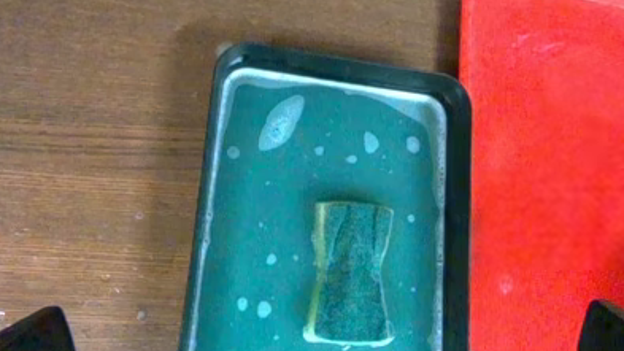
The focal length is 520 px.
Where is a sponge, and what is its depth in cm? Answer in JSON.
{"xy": [348, 316], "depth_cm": 35.0}
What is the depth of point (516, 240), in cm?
40.5
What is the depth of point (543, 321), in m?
0.393
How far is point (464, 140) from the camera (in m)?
0.388
